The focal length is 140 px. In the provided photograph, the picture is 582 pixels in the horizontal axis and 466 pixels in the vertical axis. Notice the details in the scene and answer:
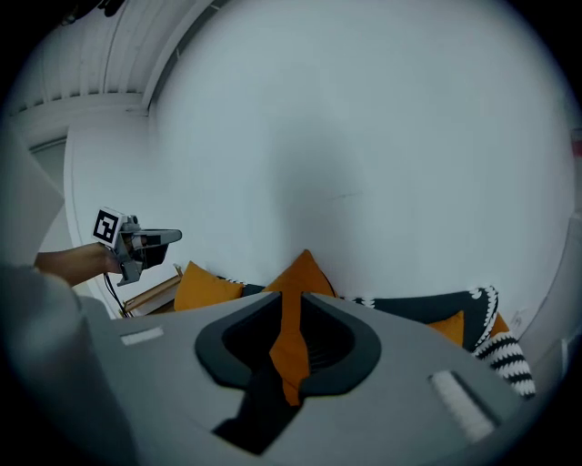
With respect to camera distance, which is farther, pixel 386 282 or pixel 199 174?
pixel 199 174

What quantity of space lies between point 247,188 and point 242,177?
59mm

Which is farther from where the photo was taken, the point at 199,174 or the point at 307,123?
the point at 199,174

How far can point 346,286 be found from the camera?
0.48 meters

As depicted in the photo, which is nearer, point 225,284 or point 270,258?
point 270,258

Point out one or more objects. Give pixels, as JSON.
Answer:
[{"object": "pillow", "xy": [302, 273]}]

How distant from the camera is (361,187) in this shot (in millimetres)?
358

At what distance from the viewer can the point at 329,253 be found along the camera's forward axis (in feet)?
1.55

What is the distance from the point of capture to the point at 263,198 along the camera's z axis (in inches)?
21.22

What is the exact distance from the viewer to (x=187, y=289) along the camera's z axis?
0.77m

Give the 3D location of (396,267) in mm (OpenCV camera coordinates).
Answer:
(340, 117, 369)

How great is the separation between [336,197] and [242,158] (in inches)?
16.41

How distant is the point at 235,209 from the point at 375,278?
25.72 inches

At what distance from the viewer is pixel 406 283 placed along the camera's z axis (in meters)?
0.36

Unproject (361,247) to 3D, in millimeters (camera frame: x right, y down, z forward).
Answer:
(227, 53, 411)

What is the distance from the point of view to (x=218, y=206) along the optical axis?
69.6cm

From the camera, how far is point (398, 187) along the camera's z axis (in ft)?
1.01

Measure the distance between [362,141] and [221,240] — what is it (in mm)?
832
